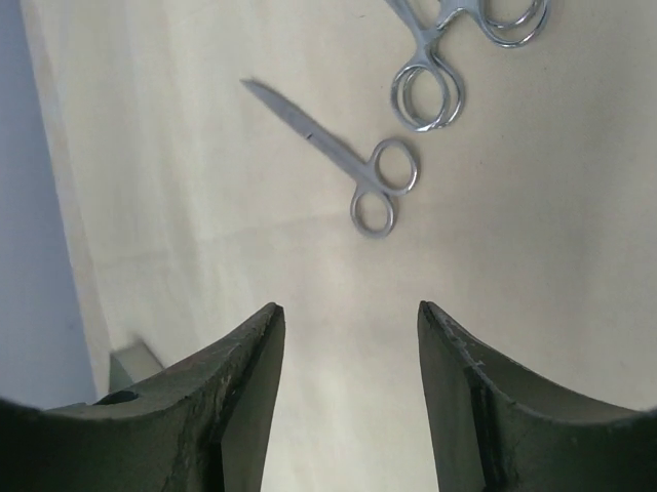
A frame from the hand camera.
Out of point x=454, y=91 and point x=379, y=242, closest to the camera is point x=454, y=91.
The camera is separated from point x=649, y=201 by 0.145 metres.
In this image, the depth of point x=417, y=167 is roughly 0.206 metres.
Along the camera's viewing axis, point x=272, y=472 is 0.338 metres out.
